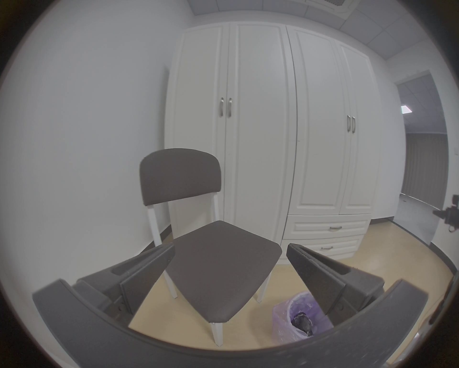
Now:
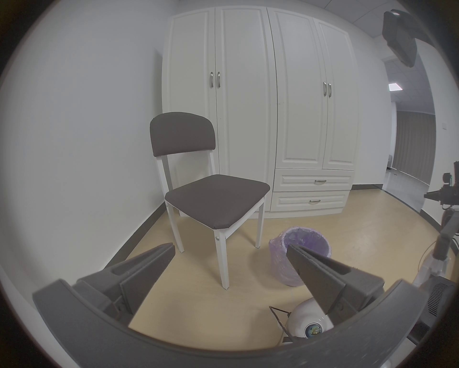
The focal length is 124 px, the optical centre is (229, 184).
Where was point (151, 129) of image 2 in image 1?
[142, 172]
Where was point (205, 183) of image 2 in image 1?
[205, 238]
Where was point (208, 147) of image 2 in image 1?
[212, 190]
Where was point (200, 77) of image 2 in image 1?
[209, 103]
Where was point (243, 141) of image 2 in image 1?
[254, 182]
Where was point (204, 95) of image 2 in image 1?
[212, 126]
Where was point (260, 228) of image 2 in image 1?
[265, 287]
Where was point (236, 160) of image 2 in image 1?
[244, 203]
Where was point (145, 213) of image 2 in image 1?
[139, 245]
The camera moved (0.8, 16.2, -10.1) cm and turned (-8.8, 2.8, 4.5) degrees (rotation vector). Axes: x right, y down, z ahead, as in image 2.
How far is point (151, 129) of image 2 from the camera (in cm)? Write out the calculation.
Match in image 1: (142, 172)
Lens distortion: too large to triangulate
Depth by eye ≈ 45.2 cm
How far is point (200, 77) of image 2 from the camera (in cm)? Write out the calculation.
Match in image 1: (209, 103)
Lens distortion: too large to triangulate
Depth by eye ≈ 65.1 cm
